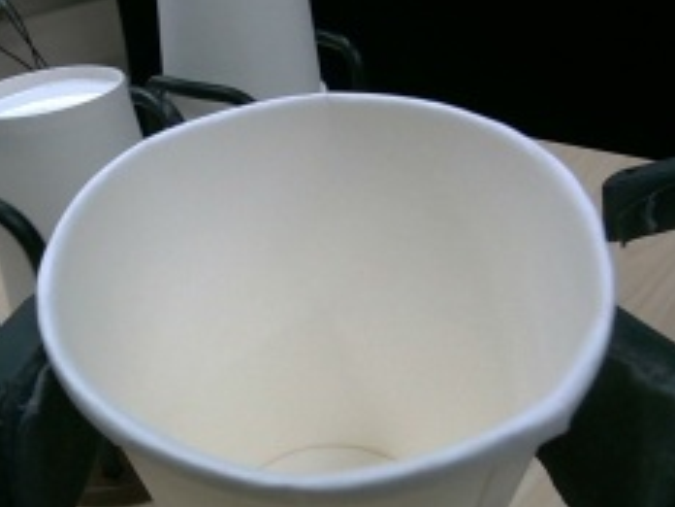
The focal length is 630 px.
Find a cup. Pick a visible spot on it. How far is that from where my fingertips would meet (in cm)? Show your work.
Where the fingertips would meet: at (316, 310), depth ~ 11.2 cm
Cup: at (324, 281), depth ~ 11.3 cm
Forward = object depth - fingertip depth = 11.3 - 11.2 = 0.1 cm
Right of the fingertips ~ 0.1 cm
Down from the fingertips ~ -0.5 cm
Straight-line distance = sqrt(forward**2 + right**2 + down**2) = sqrt(0.1**2 + 0.1**2 + (-0.5)**2) = 0.5 cm
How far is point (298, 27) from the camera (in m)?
0.256
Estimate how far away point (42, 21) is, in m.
1.660
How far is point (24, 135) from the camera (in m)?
0.190
